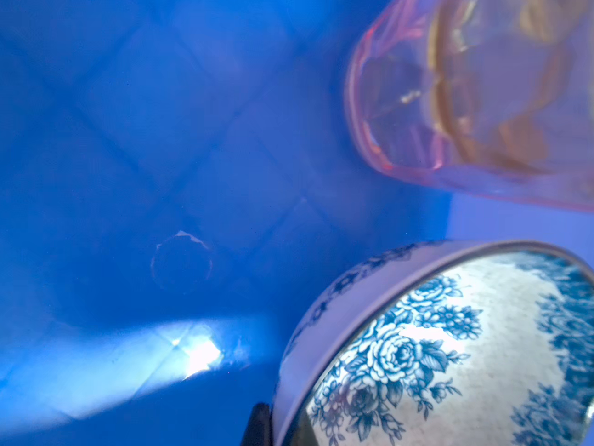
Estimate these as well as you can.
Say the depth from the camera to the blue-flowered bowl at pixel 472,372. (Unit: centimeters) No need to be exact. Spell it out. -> thirteen centimetres
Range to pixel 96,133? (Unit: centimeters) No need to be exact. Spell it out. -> nine centimetres
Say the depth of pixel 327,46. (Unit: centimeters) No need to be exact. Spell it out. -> twelve centimetres
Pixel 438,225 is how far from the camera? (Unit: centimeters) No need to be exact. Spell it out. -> sixteen centimetres
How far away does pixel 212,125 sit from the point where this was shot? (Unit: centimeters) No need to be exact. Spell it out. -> ten centimetres
